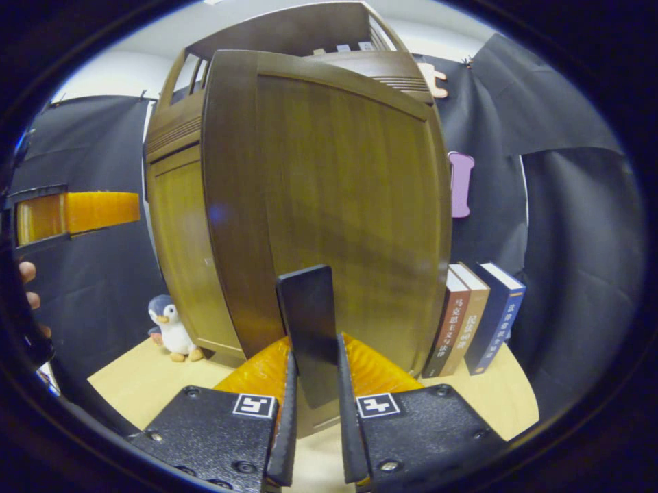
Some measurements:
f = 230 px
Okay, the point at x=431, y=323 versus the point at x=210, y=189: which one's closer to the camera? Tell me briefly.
The point at x=210, y=189, it seems.

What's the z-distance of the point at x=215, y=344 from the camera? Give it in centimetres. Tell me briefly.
The point at x=215, y=344 sits about 43.4 centimetres away.

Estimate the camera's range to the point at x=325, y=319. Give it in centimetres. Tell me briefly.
About 12.7 centimetres.

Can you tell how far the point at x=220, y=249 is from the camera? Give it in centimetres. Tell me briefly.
It's about 11.9 centimetres away.

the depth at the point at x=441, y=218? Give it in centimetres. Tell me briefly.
About 26.0 centimetres.

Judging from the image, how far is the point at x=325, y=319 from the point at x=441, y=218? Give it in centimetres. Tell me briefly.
Around 22.0 centimetres.

